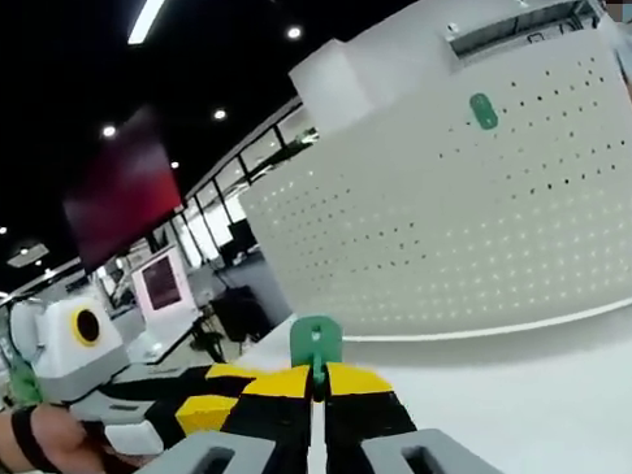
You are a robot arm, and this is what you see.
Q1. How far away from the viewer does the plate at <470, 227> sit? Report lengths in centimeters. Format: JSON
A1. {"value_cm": 32.6}

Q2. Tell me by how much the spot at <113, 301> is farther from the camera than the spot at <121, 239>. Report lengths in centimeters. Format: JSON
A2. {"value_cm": 341.1}

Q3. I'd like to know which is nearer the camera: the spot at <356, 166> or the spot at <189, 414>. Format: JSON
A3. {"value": "spot at <189, 414>"}

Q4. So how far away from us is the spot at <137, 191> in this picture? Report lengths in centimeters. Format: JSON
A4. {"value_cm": 68.5}

